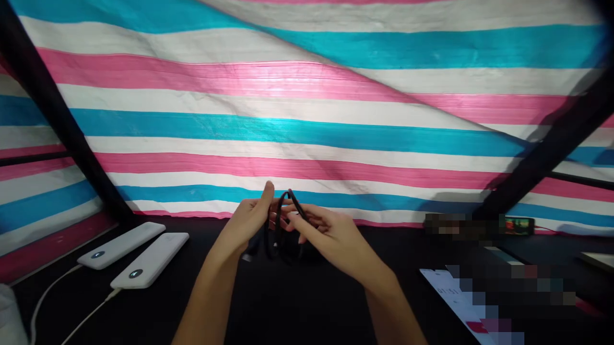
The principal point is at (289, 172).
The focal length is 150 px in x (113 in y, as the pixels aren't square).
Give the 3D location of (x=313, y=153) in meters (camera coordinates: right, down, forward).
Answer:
(0.069, -0.071, 0.435)

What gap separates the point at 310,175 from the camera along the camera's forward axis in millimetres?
454

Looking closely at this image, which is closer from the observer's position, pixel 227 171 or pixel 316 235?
pixel 316 235

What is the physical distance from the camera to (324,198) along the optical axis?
0.524 m

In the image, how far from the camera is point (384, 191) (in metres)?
0.503

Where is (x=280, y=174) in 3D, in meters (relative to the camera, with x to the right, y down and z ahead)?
(-0.026, 0.009, 0.458)

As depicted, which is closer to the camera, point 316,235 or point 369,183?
point 316,235

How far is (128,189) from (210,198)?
0.326 meters

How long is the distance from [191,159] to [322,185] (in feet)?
1.371

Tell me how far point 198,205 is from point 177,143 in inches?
12.72

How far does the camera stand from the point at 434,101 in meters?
0.393

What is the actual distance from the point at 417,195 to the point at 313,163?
387 mm

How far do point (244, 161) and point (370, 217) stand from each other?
1.643ft

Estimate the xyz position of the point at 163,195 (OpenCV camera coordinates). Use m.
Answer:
(-0.474, 0.116, 0.571)

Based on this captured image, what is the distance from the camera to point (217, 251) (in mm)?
185

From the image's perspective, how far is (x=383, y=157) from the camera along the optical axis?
1.346 feet

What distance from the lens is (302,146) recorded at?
1.396 feet

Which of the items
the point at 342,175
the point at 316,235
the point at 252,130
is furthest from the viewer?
the point at 342,175

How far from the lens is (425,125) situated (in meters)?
0.358

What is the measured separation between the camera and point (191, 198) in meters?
0.573

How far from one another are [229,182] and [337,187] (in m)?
0.349

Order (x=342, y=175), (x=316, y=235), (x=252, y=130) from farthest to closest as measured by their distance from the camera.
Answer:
(x=342, y=175) > (x=252, y=130) > (x=316, y=235)
